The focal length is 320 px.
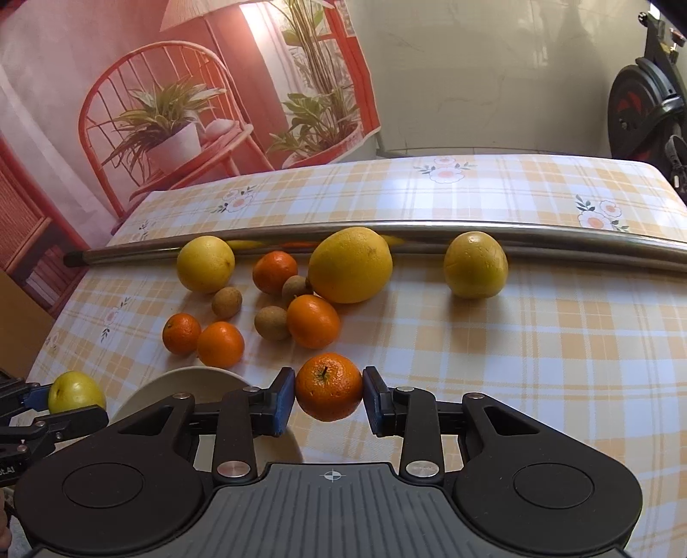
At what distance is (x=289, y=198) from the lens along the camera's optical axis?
381mm

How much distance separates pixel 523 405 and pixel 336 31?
110.9cm

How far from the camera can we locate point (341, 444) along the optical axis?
188 mm

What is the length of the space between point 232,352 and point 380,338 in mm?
111

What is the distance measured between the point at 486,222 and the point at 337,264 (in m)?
0.122

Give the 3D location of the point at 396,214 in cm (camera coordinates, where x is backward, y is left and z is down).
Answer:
(-30.3, -6.5, -8.4)

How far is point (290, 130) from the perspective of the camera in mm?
869

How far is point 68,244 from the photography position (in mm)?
563

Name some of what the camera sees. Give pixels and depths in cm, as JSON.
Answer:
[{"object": "mandarin", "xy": [329, 386], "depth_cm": 12.3}]

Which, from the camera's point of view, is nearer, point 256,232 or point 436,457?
point 436,457

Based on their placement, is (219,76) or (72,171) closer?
(72,171)

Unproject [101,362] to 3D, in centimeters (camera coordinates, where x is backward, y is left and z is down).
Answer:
(-30.8, 27.3, 7.5)

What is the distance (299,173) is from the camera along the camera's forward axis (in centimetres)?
42.0

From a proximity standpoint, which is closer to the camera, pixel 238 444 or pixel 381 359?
pixel 238 444

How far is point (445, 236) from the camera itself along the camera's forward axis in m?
0.235

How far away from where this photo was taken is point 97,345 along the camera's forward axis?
32.9 cm

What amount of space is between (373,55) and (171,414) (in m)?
1.319

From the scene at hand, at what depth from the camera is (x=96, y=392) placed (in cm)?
17.1
